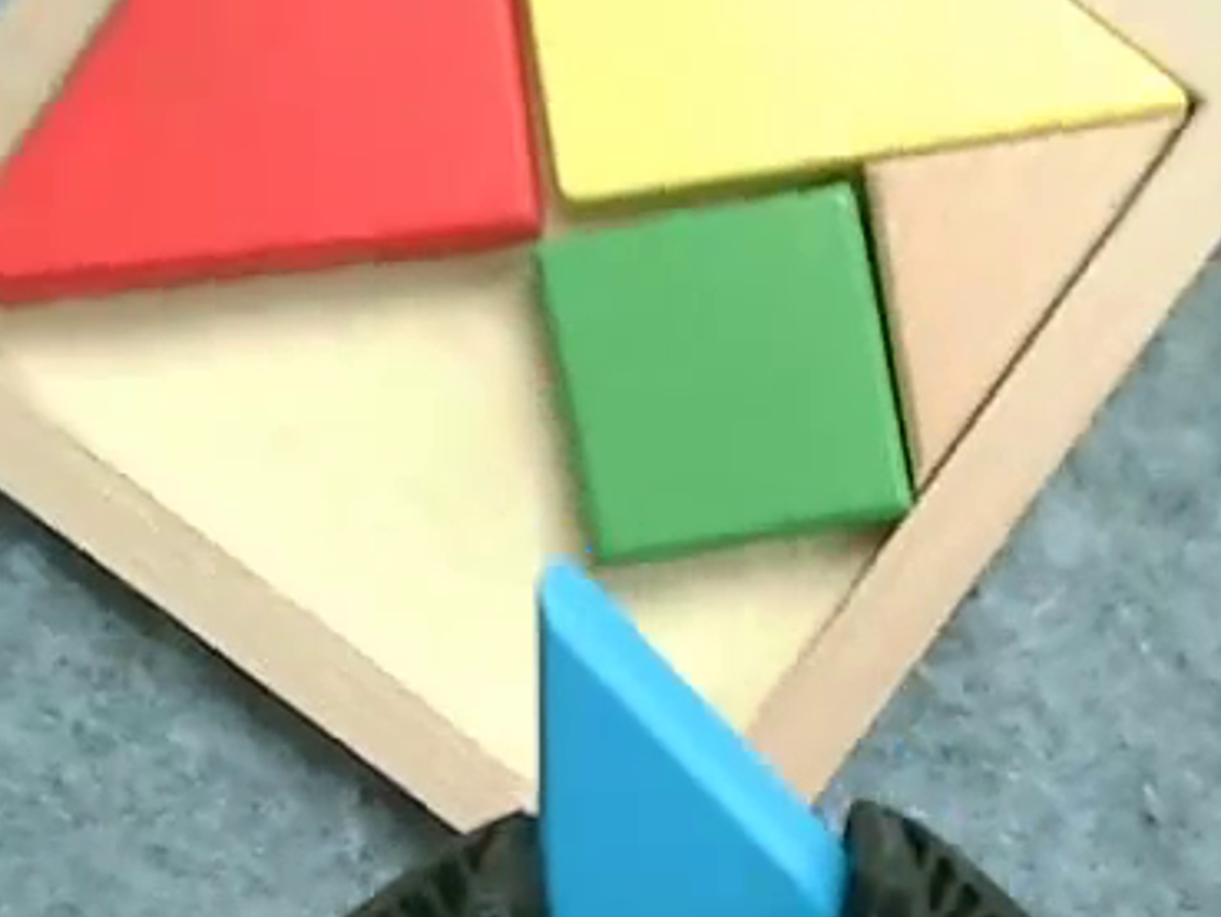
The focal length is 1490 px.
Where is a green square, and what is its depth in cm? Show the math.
Location: (723, 372)
Edge pixels: (694, 207), (750, 540)
Size in the image = sqrt((750 - 694)**2 + (540 - 207)**2) = 338 px
Physical size ~ 3.6 cm
Depth = focal length * physical size / size in the image = 1490 * 3.6 / 338 = 15.9 cm
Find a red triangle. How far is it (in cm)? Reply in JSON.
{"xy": [276, 67], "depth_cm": 16.0}
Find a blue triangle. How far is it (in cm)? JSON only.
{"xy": [646, 849], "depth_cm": 11.2}
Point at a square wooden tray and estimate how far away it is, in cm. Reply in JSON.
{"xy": [167, 561], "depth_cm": 16.3}
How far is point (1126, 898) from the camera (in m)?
0.172
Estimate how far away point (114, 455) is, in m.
0.169
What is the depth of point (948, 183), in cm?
15.9
